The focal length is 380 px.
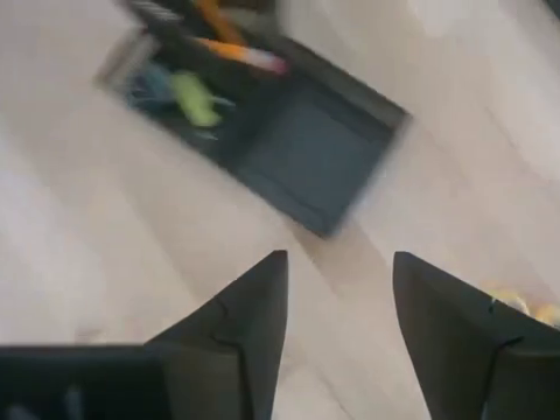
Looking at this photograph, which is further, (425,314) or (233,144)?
(233,144)

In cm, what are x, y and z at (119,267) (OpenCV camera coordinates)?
(-12.7, 4.6, 31.3)

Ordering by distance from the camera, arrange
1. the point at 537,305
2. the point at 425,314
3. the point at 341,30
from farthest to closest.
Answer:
the point at 341,30 > the point at 537,305 > the point at 425,314

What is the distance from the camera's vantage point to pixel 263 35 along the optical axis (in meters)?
0.314

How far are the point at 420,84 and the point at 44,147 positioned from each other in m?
0.314

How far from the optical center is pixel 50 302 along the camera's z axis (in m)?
0.316

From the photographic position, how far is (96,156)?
1.061 ft

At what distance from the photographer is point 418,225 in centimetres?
29.4

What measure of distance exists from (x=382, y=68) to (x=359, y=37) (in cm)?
3.2

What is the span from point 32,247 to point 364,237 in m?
0.268

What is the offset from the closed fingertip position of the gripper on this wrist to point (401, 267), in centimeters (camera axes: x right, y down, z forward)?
(1.2, -0.3, -1.2)

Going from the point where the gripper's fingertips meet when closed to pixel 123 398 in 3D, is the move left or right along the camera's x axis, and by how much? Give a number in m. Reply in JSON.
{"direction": "left", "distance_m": 0.034}

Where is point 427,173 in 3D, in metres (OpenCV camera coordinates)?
(0.119, -0.030, 0.296)

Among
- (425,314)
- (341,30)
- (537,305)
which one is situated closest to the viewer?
(425,314)

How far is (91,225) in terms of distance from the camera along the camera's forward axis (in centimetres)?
31.8

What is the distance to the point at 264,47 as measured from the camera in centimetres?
31.0

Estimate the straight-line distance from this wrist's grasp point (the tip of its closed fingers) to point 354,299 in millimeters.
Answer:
196

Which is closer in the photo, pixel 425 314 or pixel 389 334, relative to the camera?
pixel 425 314

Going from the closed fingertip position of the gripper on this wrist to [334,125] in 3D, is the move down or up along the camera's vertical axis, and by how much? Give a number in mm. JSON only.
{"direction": "up", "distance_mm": 86}

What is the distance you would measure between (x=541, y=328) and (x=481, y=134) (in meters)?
0.275

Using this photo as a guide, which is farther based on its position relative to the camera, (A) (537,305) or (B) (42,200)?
(B) (42,200)

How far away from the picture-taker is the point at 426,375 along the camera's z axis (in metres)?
0.082

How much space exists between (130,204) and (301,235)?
0.141 meters

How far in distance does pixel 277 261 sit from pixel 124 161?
0.863 ft

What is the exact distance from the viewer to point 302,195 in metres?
0.301

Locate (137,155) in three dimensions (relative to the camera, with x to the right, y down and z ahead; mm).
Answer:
(-116, -45, 320)

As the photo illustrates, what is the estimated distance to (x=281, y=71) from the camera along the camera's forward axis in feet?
1.020
